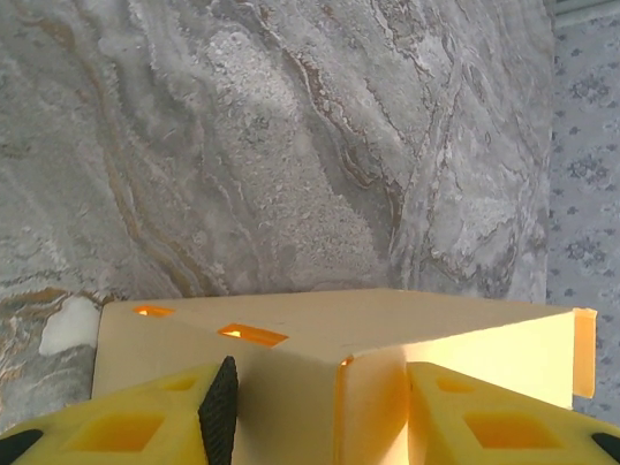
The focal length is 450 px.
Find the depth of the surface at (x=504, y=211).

17.7 in.

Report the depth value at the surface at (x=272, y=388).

3.5 in.

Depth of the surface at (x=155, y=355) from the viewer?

4.8 in.

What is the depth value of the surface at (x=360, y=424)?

3.2 in.

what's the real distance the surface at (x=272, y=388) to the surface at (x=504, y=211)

16.3 in.

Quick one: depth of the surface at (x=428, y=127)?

12.6 in.

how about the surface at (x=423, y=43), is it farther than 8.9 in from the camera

Yes.

